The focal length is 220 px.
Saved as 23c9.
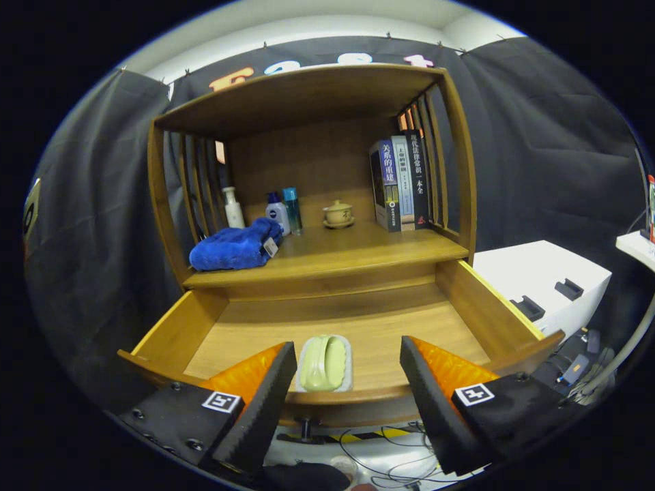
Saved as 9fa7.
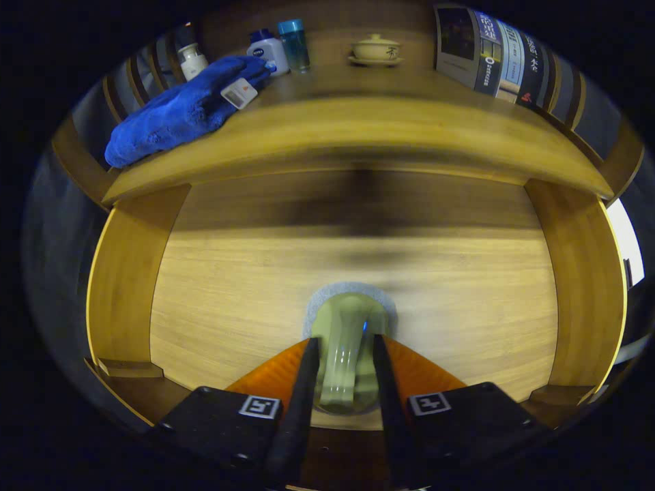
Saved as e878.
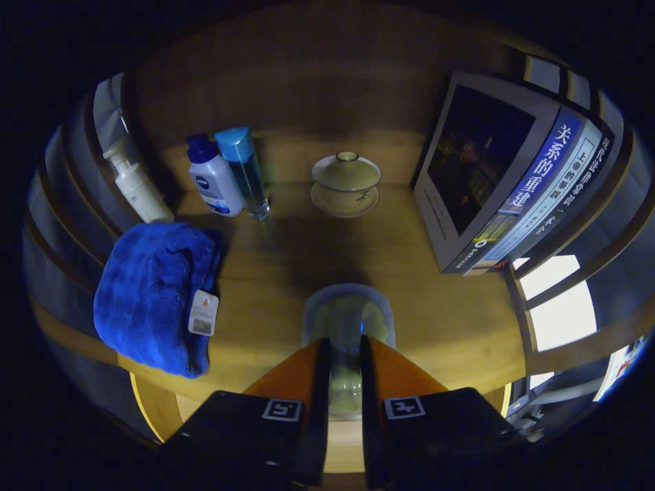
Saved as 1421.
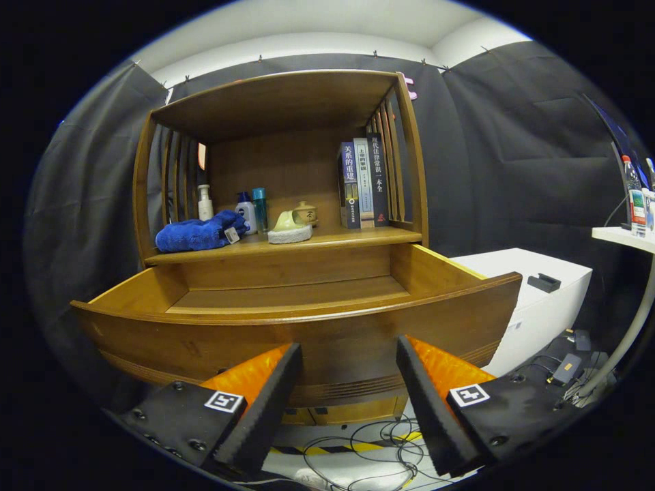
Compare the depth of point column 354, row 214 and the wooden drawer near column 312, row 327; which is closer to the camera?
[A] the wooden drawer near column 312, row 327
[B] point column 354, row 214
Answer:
A
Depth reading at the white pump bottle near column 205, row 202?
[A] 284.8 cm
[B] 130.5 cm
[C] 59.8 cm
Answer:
C
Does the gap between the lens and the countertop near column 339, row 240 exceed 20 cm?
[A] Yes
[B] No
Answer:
A
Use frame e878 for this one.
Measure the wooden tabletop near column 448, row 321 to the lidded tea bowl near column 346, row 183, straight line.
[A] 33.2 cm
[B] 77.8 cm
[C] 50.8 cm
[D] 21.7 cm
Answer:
D
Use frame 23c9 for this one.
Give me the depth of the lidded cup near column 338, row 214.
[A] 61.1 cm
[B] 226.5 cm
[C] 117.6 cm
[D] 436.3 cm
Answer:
A
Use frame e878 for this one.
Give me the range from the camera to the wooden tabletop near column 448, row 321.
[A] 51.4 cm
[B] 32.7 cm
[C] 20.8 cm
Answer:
C
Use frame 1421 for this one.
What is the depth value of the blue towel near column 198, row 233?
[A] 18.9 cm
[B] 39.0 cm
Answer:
B
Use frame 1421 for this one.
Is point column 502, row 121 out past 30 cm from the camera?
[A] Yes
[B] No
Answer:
A
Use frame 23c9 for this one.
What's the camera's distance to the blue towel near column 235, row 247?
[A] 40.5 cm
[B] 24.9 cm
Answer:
A
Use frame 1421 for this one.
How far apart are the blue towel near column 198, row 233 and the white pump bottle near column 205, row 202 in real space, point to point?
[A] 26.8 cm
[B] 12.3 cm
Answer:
A
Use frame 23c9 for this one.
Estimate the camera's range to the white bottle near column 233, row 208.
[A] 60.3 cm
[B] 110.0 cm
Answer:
A
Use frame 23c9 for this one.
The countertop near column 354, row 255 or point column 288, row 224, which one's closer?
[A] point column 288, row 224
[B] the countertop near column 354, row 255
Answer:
B
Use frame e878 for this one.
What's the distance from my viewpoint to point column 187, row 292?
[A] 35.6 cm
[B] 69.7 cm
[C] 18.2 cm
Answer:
C
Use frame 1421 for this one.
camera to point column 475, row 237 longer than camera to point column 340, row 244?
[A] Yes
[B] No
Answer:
A
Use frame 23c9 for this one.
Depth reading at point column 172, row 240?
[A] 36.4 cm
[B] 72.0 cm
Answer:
A
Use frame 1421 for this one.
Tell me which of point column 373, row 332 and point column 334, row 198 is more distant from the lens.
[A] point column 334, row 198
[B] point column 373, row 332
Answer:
A
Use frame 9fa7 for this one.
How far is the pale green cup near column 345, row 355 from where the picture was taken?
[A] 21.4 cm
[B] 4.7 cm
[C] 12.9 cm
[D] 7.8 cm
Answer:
C
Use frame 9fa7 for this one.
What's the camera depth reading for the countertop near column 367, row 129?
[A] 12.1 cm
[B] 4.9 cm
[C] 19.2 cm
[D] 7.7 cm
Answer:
A
